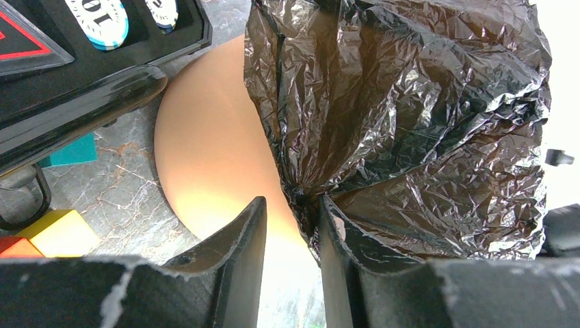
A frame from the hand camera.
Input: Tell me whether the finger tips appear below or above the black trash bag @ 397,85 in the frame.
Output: below
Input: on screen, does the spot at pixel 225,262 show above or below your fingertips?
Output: below
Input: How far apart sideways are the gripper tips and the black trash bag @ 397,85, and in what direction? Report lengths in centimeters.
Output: right: 5cm
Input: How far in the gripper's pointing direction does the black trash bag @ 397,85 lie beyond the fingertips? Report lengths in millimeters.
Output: 27mm
